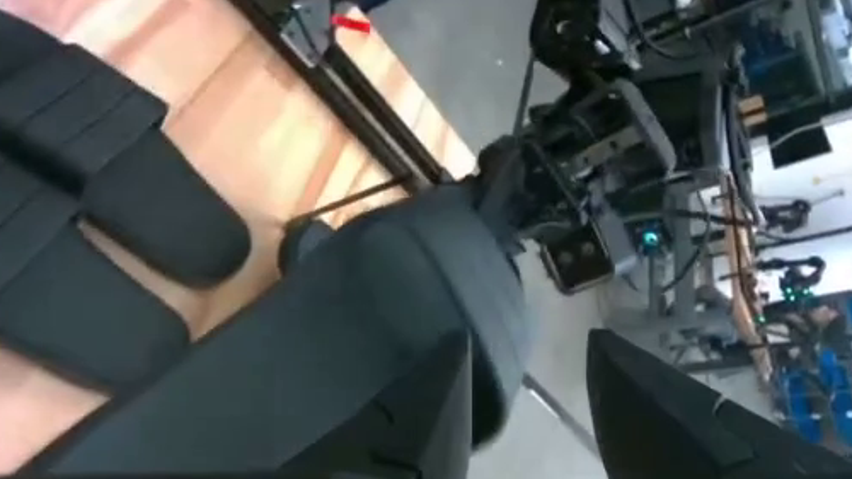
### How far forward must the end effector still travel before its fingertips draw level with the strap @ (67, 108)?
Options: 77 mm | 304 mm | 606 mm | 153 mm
304 mm

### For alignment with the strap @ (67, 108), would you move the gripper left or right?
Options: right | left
left

